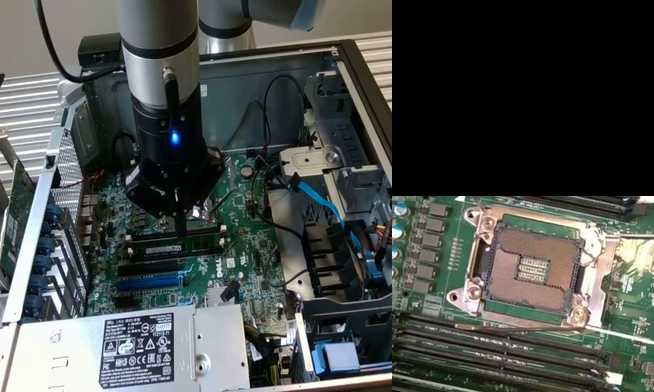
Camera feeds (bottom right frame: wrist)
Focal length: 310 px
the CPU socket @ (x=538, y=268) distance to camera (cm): 20.8
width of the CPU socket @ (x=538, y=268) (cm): 5.9
